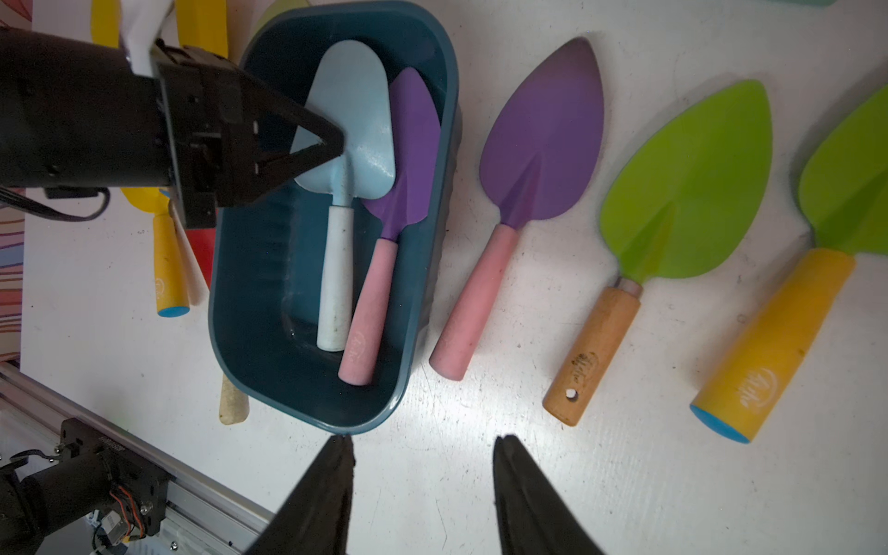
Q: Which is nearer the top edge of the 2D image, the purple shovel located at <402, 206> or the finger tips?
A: the purple shovel located at <402, 206>
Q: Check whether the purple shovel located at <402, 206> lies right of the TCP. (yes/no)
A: no
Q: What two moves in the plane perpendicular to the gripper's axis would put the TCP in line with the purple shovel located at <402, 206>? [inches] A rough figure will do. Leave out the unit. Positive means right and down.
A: [-1, -1]
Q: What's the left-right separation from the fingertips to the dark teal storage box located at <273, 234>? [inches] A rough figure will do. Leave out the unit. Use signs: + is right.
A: -6
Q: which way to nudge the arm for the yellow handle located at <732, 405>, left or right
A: right
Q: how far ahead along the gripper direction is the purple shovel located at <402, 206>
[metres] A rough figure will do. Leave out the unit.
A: 0.18
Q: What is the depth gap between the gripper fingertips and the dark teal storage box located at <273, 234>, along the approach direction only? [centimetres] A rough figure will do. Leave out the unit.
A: 20
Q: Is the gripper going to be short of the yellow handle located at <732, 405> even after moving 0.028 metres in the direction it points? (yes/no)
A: yes
